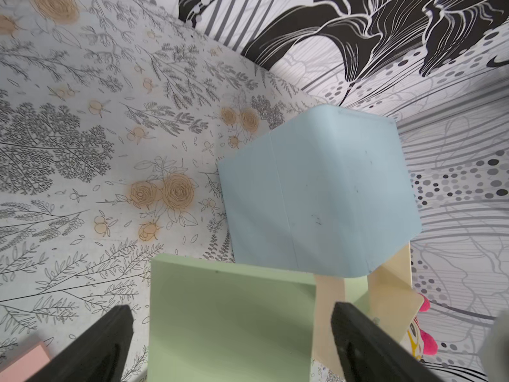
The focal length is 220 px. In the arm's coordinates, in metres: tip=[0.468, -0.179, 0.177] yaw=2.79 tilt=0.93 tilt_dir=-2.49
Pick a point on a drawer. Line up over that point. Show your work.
Drawer: pixel (317, 195)
Where the gripper would land: (136, 280)
Error right in the picture ≈ 0.095 m
Error up in the picture ≈ 0.066 m
Picture right, in the arm's axes = (cos(yaw), sin(yaw)) = (cos(2.79), sin(2.79)) = (-0.939, 0.344)
Picture up, in the arm's axes = (-sin(yaw), cos(yaw)) = (-0.344, -0.939)
Move = error right × picture right + error up × picture up = 0.095 × (-0.939, 0.344) + 0.066 × (-0.344, -0.939) = (-0.112, -0.029) m
New position = tip + move = (0.468, -0.179) + (-0.112, -0.029) = (0.356, -0.208) m
Length of the move = √((-0.112)² + (-0.029)²) = 0.116 m
Lined up before moving (within 0.02 m)? 0.116 ≥ 0.02, so no
